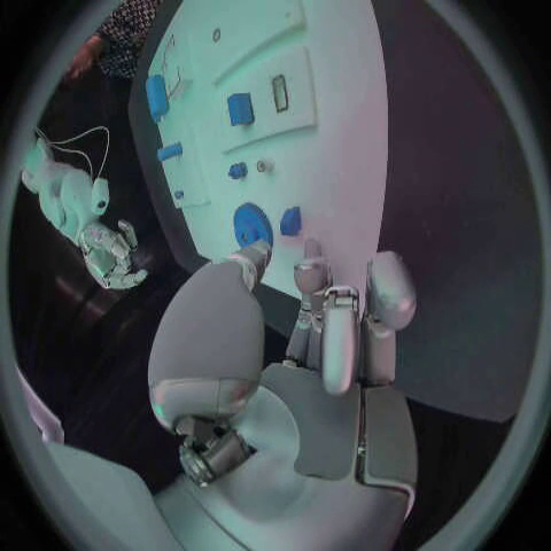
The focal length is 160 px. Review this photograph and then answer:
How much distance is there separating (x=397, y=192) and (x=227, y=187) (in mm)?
187

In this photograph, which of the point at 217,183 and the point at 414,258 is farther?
the point at 217,183

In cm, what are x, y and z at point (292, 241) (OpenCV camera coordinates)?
(1.6, -3.0, 17.1)

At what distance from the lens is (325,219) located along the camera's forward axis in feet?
0.439

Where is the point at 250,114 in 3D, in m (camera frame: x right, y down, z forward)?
(-0.023, -0.114, 0.109)

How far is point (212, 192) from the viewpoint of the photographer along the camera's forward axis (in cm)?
20.9

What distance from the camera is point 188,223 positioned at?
325 millimetres

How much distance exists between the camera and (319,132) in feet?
0.317

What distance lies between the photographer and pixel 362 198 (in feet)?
0.342

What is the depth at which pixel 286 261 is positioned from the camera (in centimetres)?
19.2

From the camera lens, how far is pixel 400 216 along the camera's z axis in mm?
93

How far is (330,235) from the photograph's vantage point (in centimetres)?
13.9

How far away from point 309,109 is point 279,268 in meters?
0.149

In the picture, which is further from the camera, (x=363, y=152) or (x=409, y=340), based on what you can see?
(x=409, y=340)

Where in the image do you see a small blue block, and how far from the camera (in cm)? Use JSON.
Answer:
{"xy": [290, 222], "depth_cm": 13.6}

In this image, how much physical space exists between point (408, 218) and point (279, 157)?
11.6cm

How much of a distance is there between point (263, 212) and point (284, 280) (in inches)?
3.12

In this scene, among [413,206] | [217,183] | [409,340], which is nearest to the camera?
[413,206]
